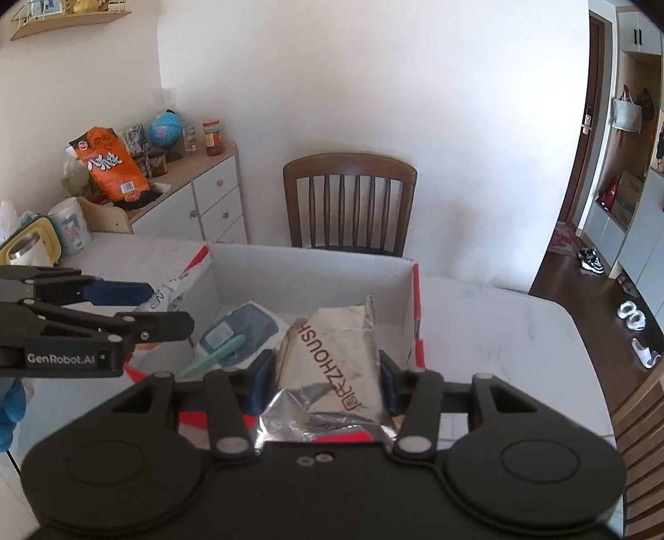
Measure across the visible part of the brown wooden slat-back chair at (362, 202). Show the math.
Actual size: about 44.1 cm
Opposite edges: (285, 196), (411, 207)
Size in the image = sqrt((411 - 285)^2 + (207 - 196)^2) = 126 px
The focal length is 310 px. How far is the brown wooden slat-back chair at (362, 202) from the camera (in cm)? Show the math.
Depth = focal length * actual size / size in the image = 310 * 44.1 / 126 = 108.5 cm
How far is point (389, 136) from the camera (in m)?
0.956
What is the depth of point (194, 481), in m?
0.043
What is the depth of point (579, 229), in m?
2.111
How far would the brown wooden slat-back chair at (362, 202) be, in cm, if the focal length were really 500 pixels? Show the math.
Depth = focal length * actual size / size in the image = 500 * 44.1 / 126 = 175.0 cm
